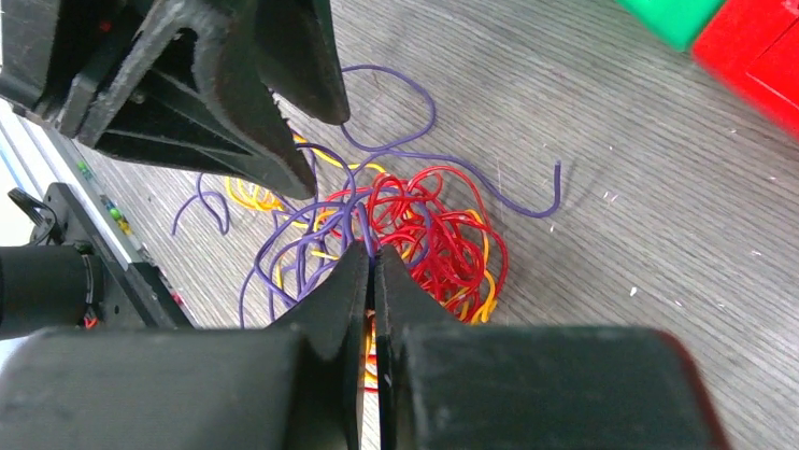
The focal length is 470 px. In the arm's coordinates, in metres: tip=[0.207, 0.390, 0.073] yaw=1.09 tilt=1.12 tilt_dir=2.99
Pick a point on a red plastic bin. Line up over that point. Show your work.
Red plastic bin: at (766, 46)
Where the gripper would land: (428, 255)
Offset right in the picture ≈ 0.106 m
Offset up in the picture ≈ 0.048 m
Picture right, in the arm's axes = (cos(yaw), sin(yaw)) = (cos(1.09), sin(1.09)) = (0.462, 0.887)
Picture up, in the arm's axes = (-sin(yaw), cos(yaw)) = (-0.887, 0.462)
Move = offset right × picture right + offset up × picture up = 0.106 × (0.462, 0.887) + 0.048 × (-0.887, 0.462) = (0.006, 0.116) m
New position = tip + move = (0.207, 0.390) + (0.006, 0.116) = (0.213, 0.506) m
Length of the move = √(0.006² + 0.116²) = 0.116 m
Lined up already (within 0.02 m)? 0.116 ≥ 0.02, so no
